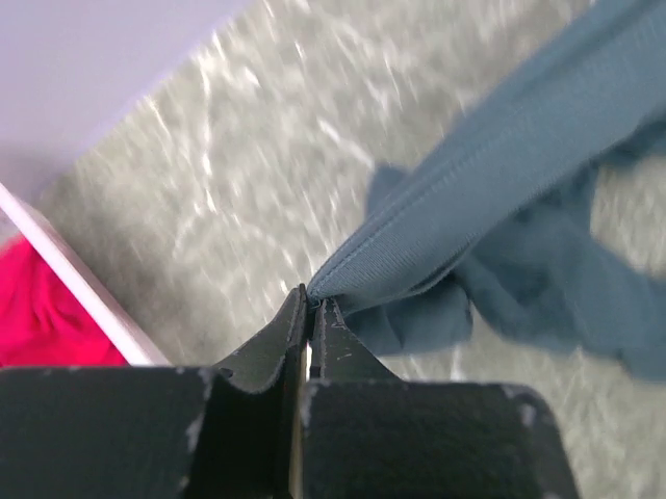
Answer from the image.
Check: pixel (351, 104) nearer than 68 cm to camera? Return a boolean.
True
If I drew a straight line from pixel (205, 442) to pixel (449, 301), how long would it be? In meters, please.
0.329 m
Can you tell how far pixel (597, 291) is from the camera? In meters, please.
0.328 m
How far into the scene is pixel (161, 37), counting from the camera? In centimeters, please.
42.2 cm
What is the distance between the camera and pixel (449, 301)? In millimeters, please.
345 mm
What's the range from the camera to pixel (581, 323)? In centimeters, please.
33.1 cm
